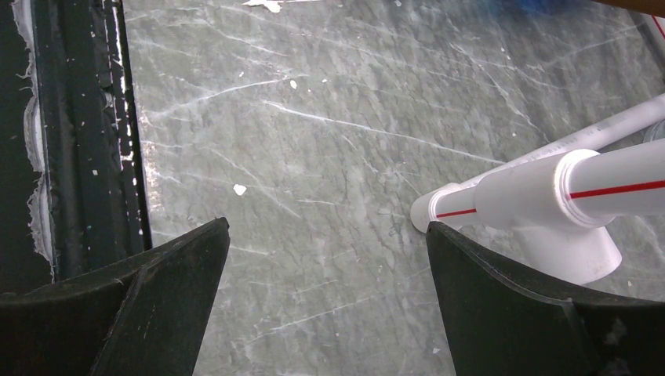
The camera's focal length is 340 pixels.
depth of the surface at <16, 189> ... 0.249 metres
the surface at <41, 27> depth value ... 0.273 metres
the surface at <407, 43> range from camera ... 0.338 metres
